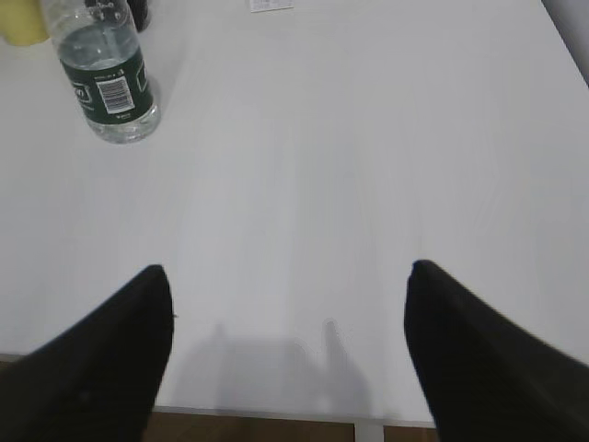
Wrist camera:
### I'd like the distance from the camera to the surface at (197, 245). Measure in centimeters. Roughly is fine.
32

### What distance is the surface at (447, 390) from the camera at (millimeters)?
96

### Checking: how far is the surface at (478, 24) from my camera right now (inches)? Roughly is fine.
19

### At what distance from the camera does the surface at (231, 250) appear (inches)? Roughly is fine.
13

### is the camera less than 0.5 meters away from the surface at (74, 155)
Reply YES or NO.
YES

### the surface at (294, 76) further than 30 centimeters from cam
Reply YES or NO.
YES

